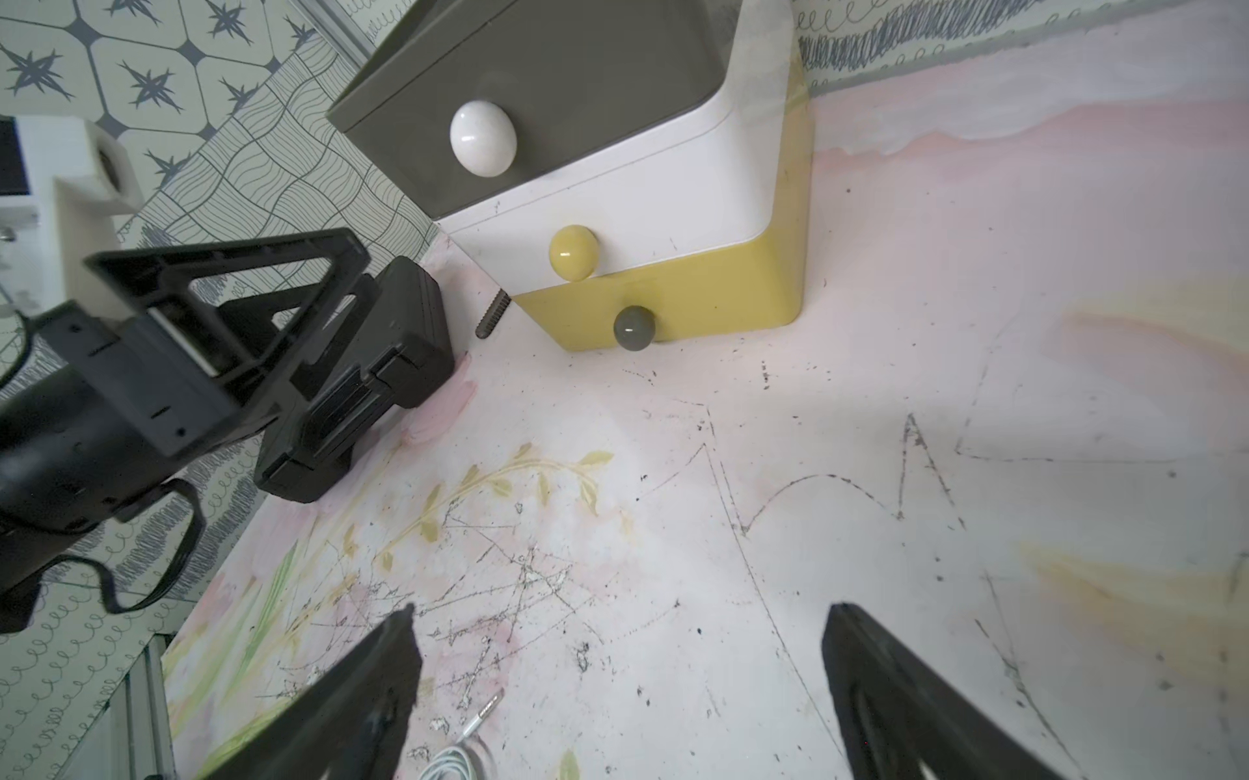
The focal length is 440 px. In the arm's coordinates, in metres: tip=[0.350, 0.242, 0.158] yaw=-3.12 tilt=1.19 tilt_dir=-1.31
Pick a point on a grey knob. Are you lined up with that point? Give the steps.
Grey knob: pixel (635, 320)
Where the gripper would land if it went straight down: (780, 691)
Error right in the picture ≈ -0.041 m
Error up in the picture ≈ 0.188 m
Picture right, in the arm's axes = (cos(yaw), sin(yaw)) = (cos(-3.12), sin(-3.12)) = (-1.000, -0.022)
Picture up, in the arm's axes = (-sin(yaw), cos(yaw)) = (0.022, -1.000)
Move = error right * picture right + error up * picture up = -0.041 * (-1.000, -0.022) + 0.188 * (0.022, -1.000) = (0.045, -0.187) m
New position = tip + move = (0.350, 0.242) + (0.045, -0.187) = (0.395, 0.055) m
Distance to move = sqrt(0.045^2 + (-0.187)^2) = 0.192 m
Lined up (within 0.02 m)? 0.192 >= 0.02, so no
